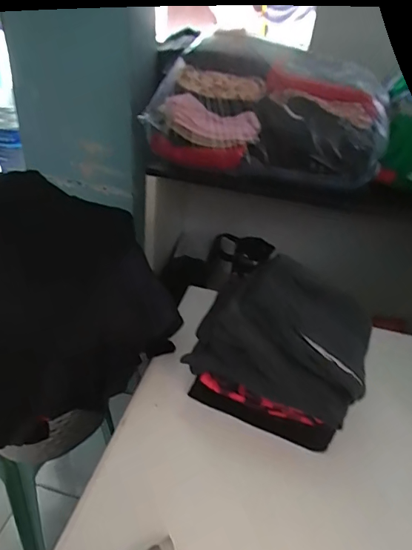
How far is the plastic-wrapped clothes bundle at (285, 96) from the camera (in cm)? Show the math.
Edge pixels: (153, 93), (388, 140)
Real span ≈ 41.6 cm
Apparent span = √((388 − 153)² + (140 − 93)²) = 240 px
Focal length ≈ 440 px
Depth = focal length × real span ÷ apparent span = 440 × 41.6 ÷ 240 = 76.3 cm
